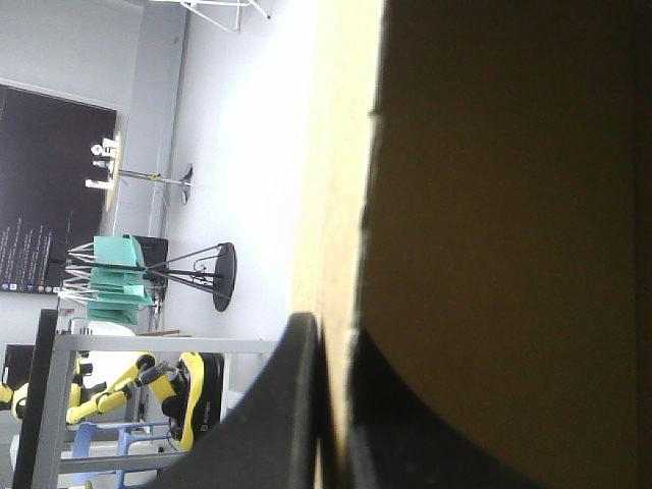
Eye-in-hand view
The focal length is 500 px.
How far is it from the spot at [144, 141] over to the spot at [148, 62] (m)?
0.7 metres
distance from camera to the spot at [148, 62] (m)?
Somewhere near 4.3 metres.
Can you tell how far the spot at [108, 87] is from the camera (m)?
Around 4.2 metres.
Compute the depth of the spot at [144, 141] in camera coordinates. I need it in m.
Depth: 4.2 metres.
Kindly provide the distance between the spot at [32, 54] and the spot at [57, 146]. I need it in m.
Roughly 0.8 metres in a straight line.
i need the depth for the spot at [57, 146]
I need it in m.
About 3.9 metres from the camera.
